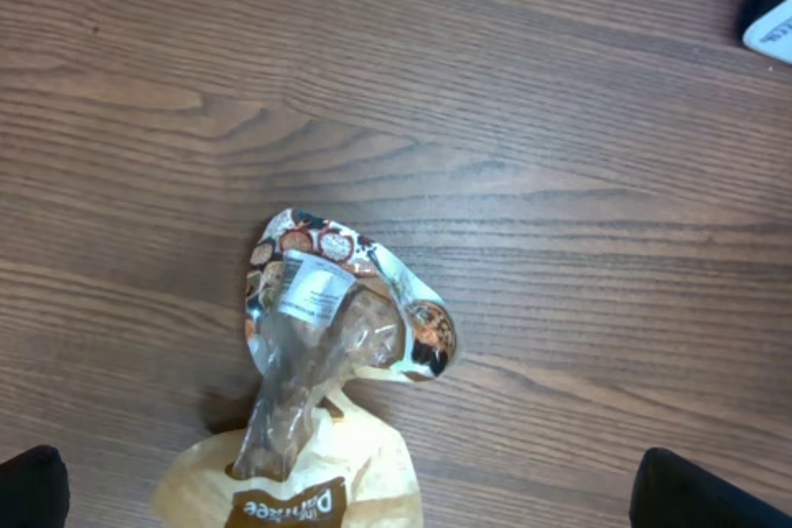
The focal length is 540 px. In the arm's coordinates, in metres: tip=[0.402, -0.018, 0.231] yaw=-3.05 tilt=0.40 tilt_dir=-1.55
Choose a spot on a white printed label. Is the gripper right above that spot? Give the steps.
White printed label: pixel (315, 287)
Where the gripper would land: (328, 332)
Offset right in the image ≈ -0.008 m
Offset up in the image ≈ 0.024 m
Image right, in the arm's axes = (cos(yaw), sin(yaw)) = (cos(-3.05), sin(-3.05)) = (-0.996, -0.091)
Image up, in the arm's axes = (-sin(yaw), cos(yaw)) = (0.091, -0.996)
Move = offset right × image right + offset up × image up = -0.008 × (-0.996, -0.091) + 0.024 × (0.091, -0.996) = (0.010, -0.023) m
New position = tip + move = (0.402, -0.018) + (0.010, -0.023) = (0.412, -0.041) m
Length of the move = √(0.010² + (-0.023)²) = 0.025 m
Lined up (within 0.02 m)? 0.025 ≥ 0.02, so no
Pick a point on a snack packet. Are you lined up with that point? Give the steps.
Snack packet: pixel (290, 495)
Where the gripper would land: (328, 332)
Offset right in the image ≈ -0.020 m
Offset up in the image ≈ -0.091 m
Image right, in the arm's axes = (cos(yaw), sin(yaw)) = (cos(-3.05), sin(-3.05)) = (-0.996, -0.091)
Image up, in the arm's axes = (-sin(yaw), cos(yaw)) = (0.091, -0.996)
Move = offset right × image right + offset up × image up = -0.020 × (-0.996, -0.091) + (-0.091) × (0.091, -0.996) = (0.012, 0.092) m
New position = tip + move = (0.402, -0.018) + (0.012, 0.092) = (0.414, 0.074) m
Length of the move = √(0.012² + 0.092²) = 0.093 m
Lined up (within 0.02 m)? 0.093 ≥ 0.02, so no
